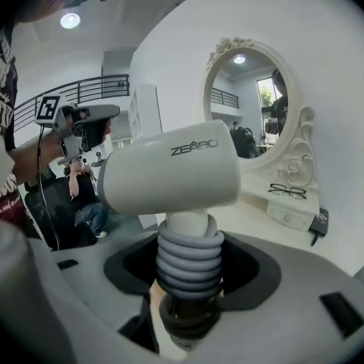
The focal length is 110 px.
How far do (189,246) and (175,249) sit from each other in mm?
10

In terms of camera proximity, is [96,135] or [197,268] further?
[96,135]

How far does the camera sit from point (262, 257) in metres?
0.045

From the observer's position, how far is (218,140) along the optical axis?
0.190 ft

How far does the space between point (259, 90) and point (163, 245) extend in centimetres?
60.9

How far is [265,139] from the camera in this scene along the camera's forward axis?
1.237 feet

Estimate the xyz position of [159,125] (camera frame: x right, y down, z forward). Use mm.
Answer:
(-290, -707, 1252)

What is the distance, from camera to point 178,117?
0.839 m

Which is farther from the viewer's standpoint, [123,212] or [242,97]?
[242,97]

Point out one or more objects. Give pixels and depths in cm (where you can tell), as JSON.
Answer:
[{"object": "white plastic hair dryer", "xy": [169, 176], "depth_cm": 6.4}, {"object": "oval ornate white mirror", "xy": [248, 106]}]

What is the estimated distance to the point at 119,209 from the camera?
0.083 metres

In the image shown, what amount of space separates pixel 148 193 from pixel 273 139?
0.523m

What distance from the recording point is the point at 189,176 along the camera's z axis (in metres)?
0.062

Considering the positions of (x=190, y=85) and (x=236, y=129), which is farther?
(x=190, y=85)

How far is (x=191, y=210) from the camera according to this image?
7.2 cm

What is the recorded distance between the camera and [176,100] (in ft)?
2.578

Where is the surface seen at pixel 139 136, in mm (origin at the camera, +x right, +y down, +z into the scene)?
(-590, -627, 1376)

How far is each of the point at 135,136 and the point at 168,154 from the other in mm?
1948
